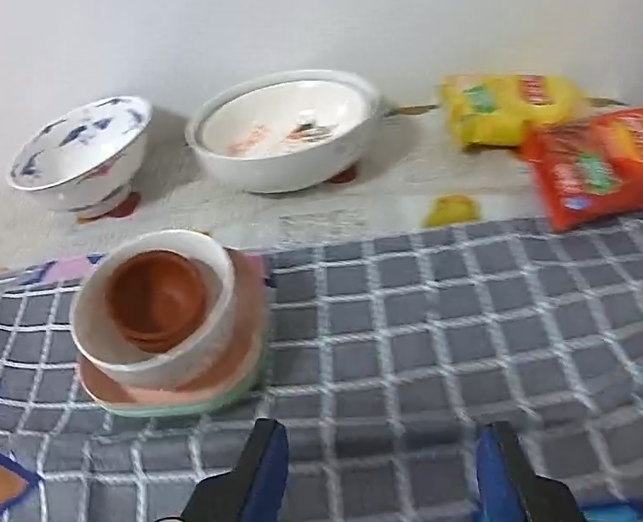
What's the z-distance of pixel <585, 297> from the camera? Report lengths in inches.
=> 14.6 in
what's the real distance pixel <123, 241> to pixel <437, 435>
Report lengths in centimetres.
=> 36.7 cm
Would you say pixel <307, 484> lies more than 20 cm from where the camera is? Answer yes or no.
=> Yes
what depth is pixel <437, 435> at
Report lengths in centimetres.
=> 30.7 cm
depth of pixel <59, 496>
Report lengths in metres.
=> 0.304 m
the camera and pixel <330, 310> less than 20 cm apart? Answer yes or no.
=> No
